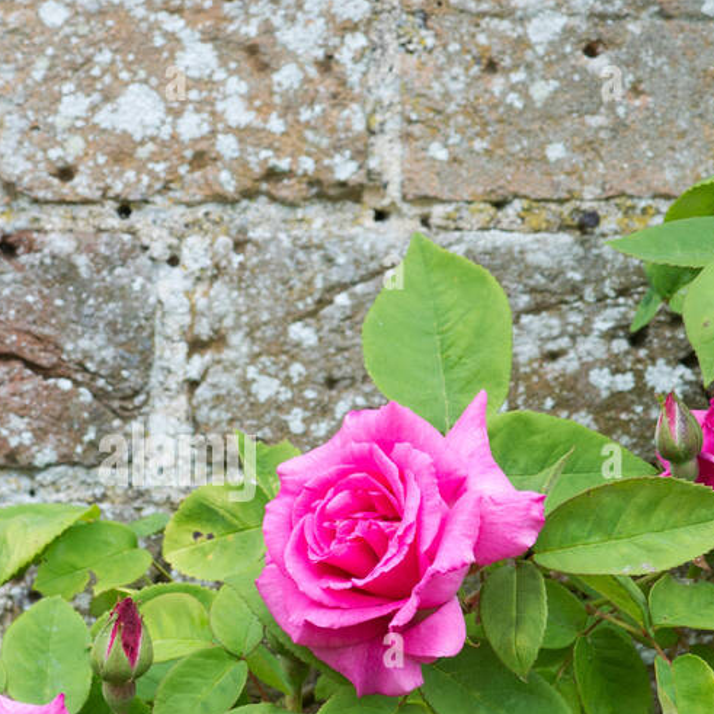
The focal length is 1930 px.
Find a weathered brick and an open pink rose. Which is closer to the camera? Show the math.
Weathered brick: at (330, 293), depth: about 60.5 cm
Open pink rose: at (388, 541), depth: about 44.9 cm
Comparison: 44.9 < 60.5
Answer: open pink rose
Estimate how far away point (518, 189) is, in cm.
60.5
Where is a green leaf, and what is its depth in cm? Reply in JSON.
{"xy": [636, 527], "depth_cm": 46.6}
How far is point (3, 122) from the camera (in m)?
0.606
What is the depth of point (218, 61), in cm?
60.5
